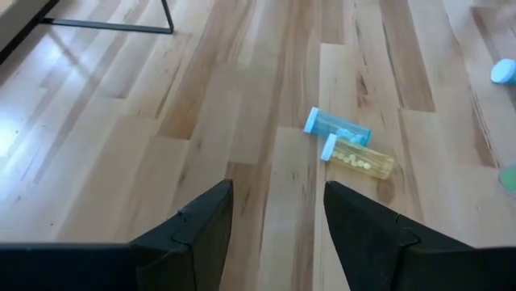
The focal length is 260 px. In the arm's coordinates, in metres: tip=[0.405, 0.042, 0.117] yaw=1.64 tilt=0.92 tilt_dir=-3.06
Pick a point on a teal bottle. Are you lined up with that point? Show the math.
Teal bottle: pixel (337, 128)
Where the gripper would land if it went straight down: (275, 253)
Offset right in the image ≈ 0.065 m
Offset up in the image ≈ 0.113 m
Image right, in the arm's axes = (cos(yaw), sin(yaw)) = (cos(1.64), sin(1.64)) = (-0.069, 0.998)
Image up, in the arm's axes = (-sin(yaw), cos(yaw)) = (-0.998, -0.069)
Move = offset right × image right + offset up × image up = 0.065 × (-0.069, 0.998) + 0.113 × (-0.998, -0.069) = (-0.117, 0.057) m
Goal = tip + move = (0.405, 0.042) + (-0.117, 0.057) = (0.288, 0.099) m
Distance to move = √((-0.117)² + 0.057²) = 0.130 m
Lined up (within 0.02 m)? 0.130 ≥ 0.02, so no
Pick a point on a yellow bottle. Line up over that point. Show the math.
Yellow bottle: pixel (360, 158)
Where the gripper would land if it went straight down: (275, 253)
Offset right in the image ≈ 0.086 m
Offset up in the image ≈ 0.085 m
Image right, in the arm's axes = (cos(yaw), sin(yaw)) = (cos(1.64), sin(1.64)) = (-0.069, 0.998)
Image up, in the arm's axes = (-sin(yaw), cos(yaw)) = (-0.998, -0.069)
Move = offset right × image right + offset up × image up = 0.086 × (-0.069, 0.998) + 0.085 × (-0.998, -0.069) = (-0.091, 0.080) m
Goal = tip + move = (0.405, 0.042) + (-0.091, 0.080) = (0.314, 0.122) m
Distance to move = √((-0.091)² + 0.080²) = 0.121 m
Already lined up (within 0.02 m)? 0.121 ≥ 0.02, so no
